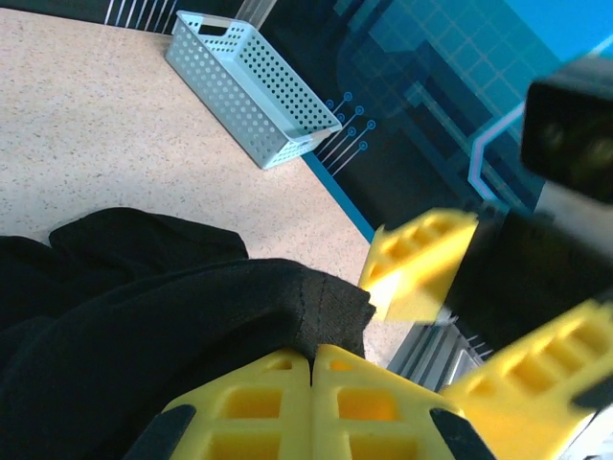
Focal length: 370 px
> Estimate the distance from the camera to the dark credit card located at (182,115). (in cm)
No dark credit card in view
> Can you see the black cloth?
Yes
